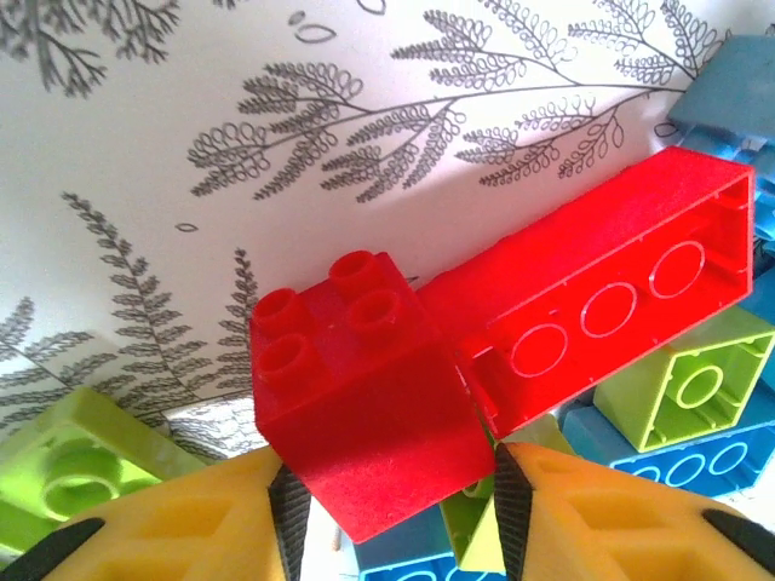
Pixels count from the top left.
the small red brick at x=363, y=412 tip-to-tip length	5 centimetres
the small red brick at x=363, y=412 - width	3 centimetres
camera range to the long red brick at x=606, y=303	9 centimetres
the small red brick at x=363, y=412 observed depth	8 centimetres
